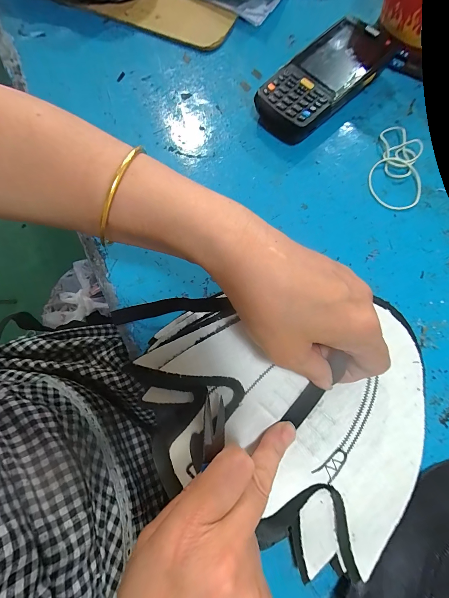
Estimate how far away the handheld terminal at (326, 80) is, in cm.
30.0
